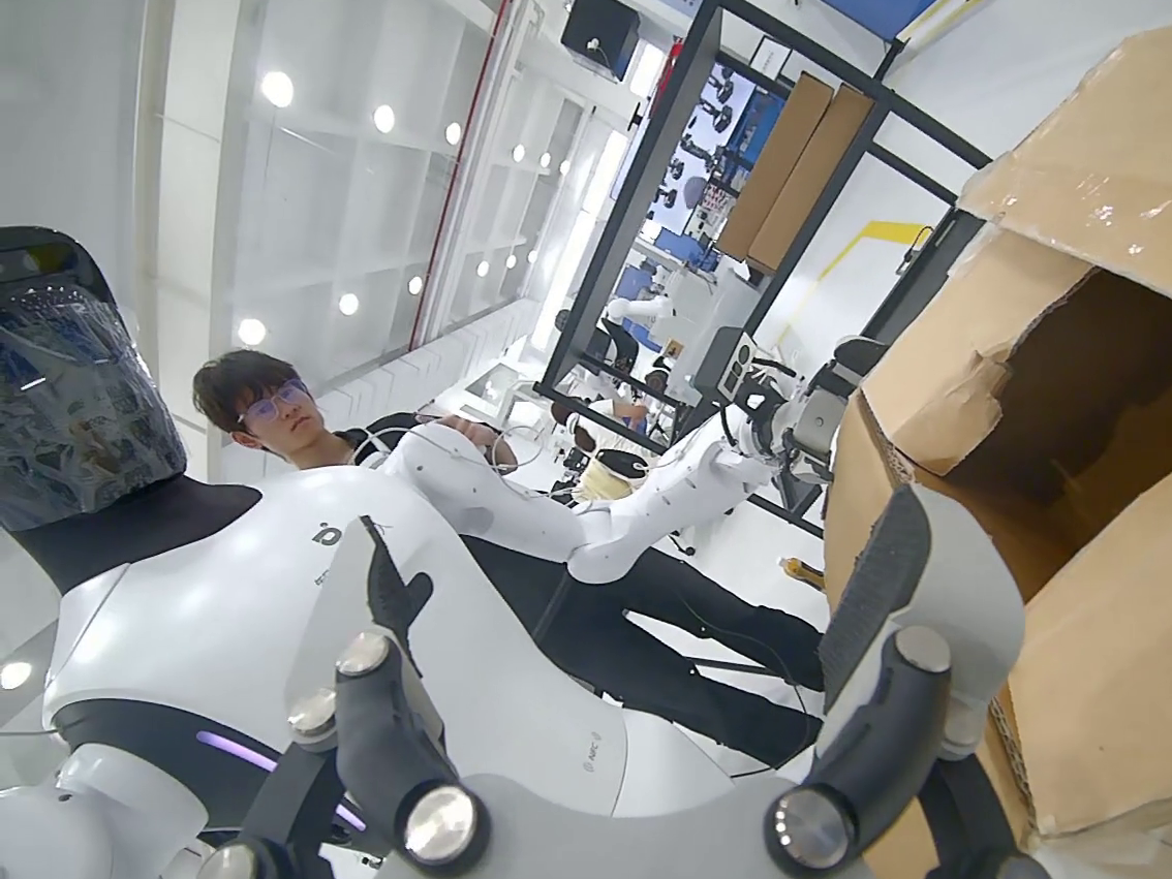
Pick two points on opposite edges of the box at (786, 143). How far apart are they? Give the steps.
Real span ~ 32.1 cm
Endpoints: (729, 254), (819, 81)
Apparent span = sqrt((819 - 729)**2 + (254 - 81)**2) = 195 px
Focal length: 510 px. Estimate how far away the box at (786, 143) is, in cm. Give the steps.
Distance from the camera = focal length * real span / apparent span = 510 * 32.1 / 195 = 84.0 cm
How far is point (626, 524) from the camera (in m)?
0.728
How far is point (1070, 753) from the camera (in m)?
0.142
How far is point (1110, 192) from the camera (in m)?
0.177
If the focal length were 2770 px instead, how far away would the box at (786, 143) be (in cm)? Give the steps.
Distance from the camera = focal length * real span / apparent span = 2770 * 32.1 / 195 = 456.0 cm
